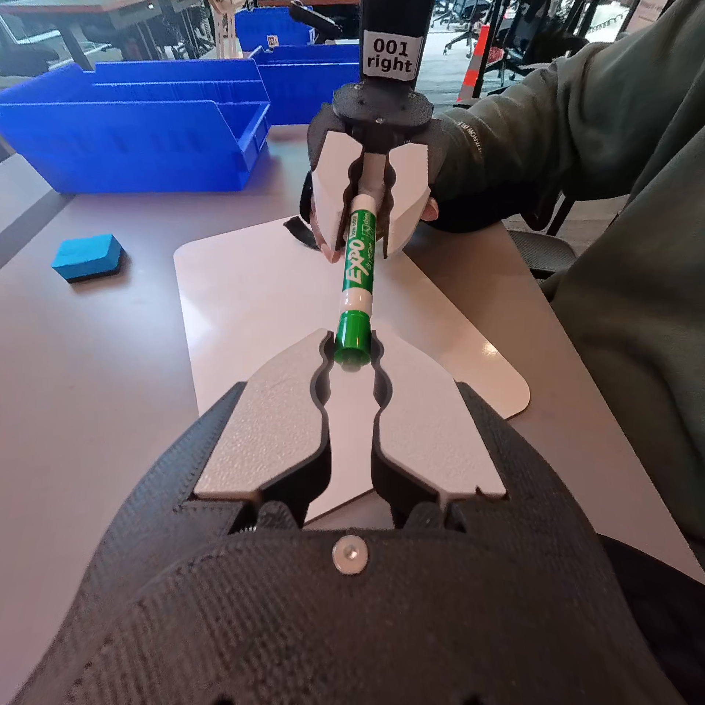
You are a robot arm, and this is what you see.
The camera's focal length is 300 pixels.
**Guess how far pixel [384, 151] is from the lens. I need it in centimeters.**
Pixel [384, 151] sits about 22.3 cm away.

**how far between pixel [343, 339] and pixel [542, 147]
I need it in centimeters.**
I'd say 36.2 cm.

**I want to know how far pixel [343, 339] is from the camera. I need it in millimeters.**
I'd estimate 134 mm.

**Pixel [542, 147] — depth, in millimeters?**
Its depth is about 326 mm.

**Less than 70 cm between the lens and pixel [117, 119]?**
Yes.

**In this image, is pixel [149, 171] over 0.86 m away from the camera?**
No.

